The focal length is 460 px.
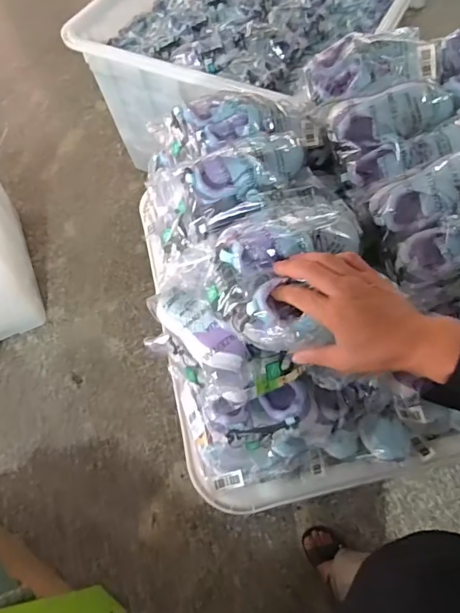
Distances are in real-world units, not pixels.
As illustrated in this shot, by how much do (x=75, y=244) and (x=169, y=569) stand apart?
1.169 metres

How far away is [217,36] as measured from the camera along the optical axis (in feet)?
4.421

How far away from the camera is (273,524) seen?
4.441 feet

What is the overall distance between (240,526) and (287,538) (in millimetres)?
132

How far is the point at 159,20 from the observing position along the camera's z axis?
1.481 meters

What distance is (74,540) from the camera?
53.41 inches

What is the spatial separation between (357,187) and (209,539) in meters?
1.103

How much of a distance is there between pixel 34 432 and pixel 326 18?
161.3 cm

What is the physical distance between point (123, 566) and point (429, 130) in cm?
131.6

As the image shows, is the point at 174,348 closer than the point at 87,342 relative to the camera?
Yes

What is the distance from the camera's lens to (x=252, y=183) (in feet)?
1.993

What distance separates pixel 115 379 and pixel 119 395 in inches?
2.21

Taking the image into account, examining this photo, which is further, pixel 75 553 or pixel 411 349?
pixel 75 553

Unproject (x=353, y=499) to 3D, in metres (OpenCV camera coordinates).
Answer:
(0.347, 0.539, 1.381)

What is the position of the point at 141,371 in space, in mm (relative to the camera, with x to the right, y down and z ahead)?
(-304, 215, 1579)

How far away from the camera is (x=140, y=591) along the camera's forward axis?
4.288ft

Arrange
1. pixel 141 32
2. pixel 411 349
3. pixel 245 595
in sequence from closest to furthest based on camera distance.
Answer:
pixel 411 349 < pixel 245 595 < pixel 141 32

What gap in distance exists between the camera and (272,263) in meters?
0.518

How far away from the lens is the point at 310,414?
700mm

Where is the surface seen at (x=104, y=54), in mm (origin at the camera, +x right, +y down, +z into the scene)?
(-400, -806, 1365)

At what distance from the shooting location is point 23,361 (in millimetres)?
1601

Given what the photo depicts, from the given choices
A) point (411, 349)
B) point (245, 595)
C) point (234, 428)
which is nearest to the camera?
point (411, 349)

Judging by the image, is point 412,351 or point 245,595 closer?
point 412,351
